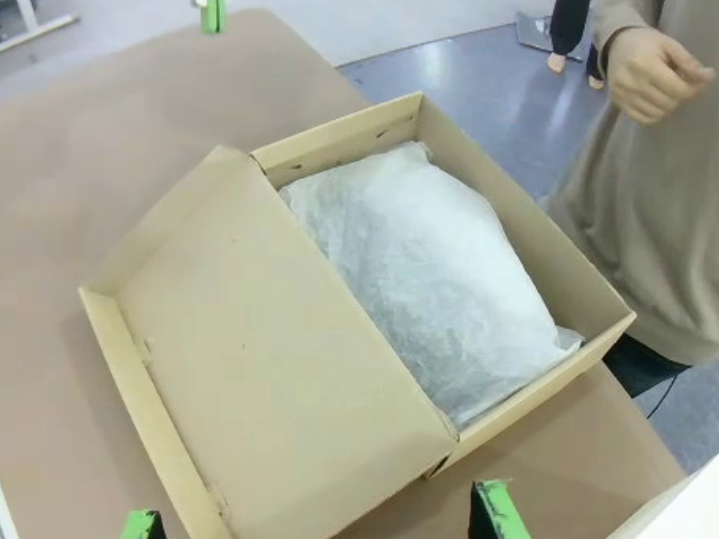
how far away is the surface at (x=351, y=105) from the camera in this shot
Roughly 77.6 cm

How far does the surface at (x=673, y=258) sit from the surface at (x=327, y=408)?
Roughly 42.0 cm

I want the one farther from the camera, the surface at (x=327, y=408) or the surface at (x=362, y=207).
The surface at (x=362, y=207)

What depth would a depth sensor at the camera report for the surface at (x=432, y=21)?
Roughly 270.9 cm

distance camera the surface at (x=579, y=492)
Roughly 49.4 cm

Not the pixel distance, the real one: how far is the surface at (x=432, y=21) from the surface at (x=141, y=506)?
Roughly 275.0 cm

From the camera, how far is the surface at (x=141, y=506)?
Roughly 45.6 cm

